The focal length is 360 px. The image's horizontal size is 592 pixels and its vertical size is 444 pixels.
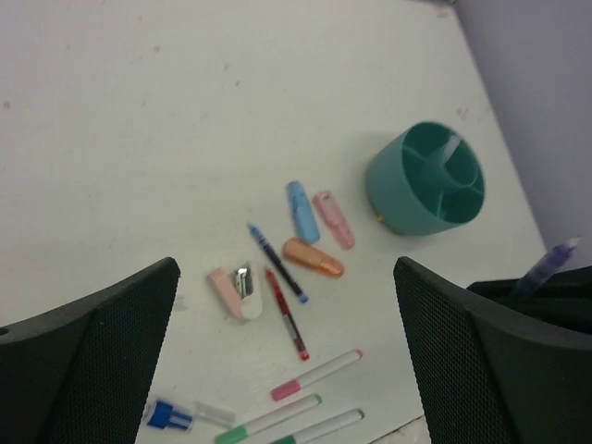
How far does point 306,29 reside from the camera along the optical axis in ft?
1.889

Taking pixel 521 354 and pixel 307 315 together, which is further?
pixel 307 315

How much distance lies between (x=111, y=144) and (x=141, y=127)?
40 millimetres

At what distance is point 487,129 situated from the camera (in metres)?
0.705

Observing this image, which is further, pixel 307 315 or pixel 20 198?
pixel 307 315

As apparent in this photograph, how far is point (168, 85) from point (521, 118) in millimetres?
674

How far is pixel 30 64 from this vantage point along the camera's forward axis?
391 millimetres

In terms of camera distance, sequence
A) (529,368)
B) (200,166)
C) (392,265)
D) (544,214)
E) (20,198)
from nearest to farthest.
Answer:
(529,368) < (20,198) < (200,166) < (392,265) < (544,214)

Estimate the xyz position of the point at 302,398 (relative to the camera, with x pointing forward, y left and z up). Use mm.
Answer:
(412, -1, -199)

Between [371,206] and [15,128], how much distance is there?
43.6cm

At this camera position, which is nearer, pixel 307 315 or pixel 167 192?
pixel 167 192

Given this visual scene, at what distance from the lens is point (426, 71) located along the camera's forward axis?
0.675 meters

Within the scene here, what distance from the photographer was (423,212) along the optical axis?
1.471 feet

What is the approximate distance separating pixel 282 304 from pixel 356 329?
0.109 meters

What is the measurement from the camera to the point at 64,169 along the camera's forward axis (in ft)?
1.234

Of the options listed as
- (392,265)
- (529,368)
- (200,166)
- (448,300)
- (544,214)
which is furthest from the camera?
(544,214)

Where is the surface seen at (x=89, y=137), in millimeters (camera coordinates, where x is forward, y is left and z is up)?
(396, 235, 97)

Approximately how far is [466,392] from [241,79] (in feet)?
1.613

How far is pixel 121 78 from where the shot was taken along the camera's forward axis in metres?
0.429

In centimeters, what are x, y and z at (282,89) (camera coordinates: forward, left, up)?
(52.3, 2.8, 19.7)

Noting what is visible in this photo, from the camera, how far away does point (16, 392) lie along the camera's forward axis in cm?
6.8

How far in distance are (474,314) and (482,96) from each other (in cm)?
77.3

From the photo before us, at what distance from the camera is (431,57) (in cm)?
69.3
